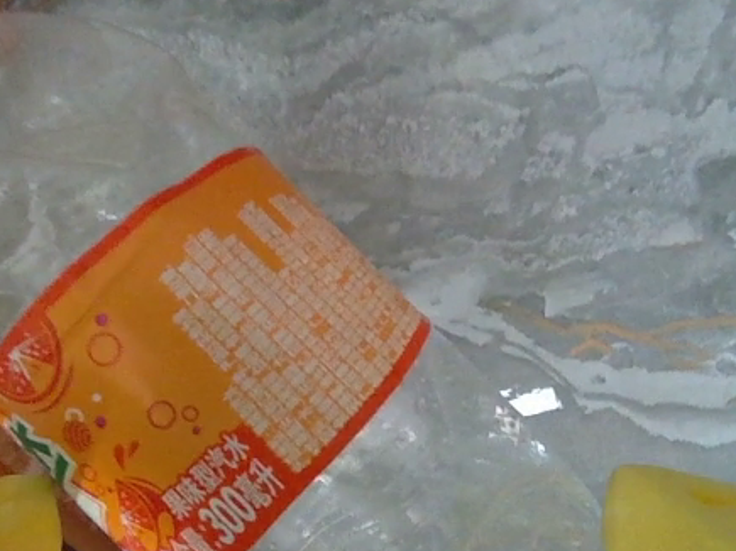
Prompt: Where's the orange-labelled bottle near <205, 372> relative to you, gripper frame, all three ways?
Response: left: 1.6 centimetres, up: 2.2 centimetres and back: 0.0 centimetres

